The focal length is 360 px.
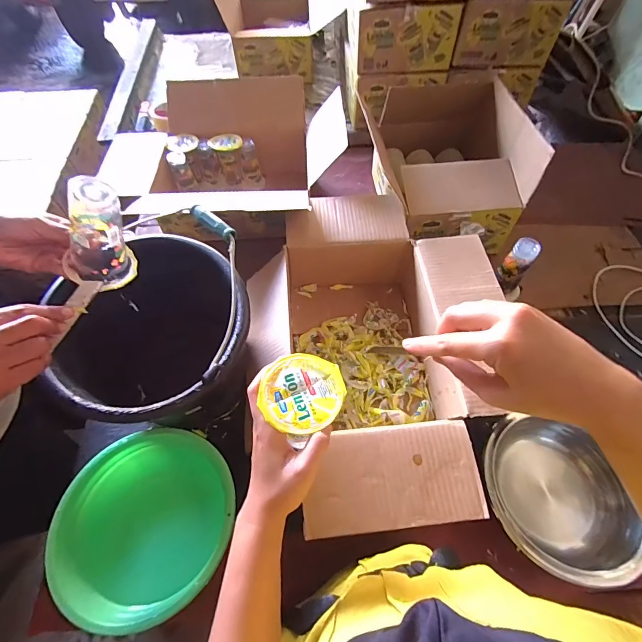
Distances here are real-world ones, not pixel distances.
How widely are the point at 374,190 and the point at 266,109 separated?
0.33 meters

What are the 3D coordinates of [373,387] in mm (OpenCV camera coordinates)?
(91, 115, 617)

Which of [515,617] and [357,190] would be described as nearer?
[515,617]

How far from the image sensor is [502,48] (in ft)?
2.84

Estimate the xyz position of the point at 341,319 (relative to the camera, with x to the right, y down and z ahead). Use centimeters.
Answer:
(4.0, -0.3, 69.4)

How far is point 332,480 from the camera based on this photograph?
1.487 feet

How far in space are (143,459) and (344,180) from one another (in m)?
0.78

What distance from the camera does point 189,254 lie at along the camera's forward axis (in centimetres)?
59.1

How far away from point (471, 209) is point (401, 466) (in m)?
0.52

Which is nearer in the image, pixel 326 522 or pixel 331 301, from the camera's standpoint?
pixel 326 522

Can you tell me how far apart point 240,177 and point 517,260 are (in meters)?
0.66

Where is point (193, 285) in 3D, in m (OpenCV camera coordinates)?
(-0.214, -0.060, 0.600)

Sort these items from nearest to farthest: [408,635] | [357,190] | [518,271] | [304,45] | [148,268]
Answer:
1. [408,635]
2. [148,268]
3. [518,271]
4. [357,190]
5. [304,45]

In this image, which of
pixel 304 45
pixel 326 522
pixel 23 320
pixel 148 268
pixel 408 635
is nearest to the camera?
pixel 408 635

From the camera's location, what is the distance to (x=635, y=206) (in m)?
0.90

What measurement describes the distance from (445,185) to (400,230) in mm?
168

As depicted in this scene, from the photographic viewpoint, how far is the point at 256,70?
1120 mm

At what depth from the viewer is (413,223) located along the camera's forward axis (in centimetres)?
71.0

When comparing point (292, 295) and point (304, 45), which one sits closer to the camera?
point (292, 295)

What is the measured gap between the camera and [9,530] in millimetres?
1147

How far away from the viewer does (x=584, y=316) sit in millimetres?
732

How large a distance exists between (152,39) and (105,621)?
5.398 feet

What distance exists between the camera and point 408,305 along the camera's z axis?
28.31 inches
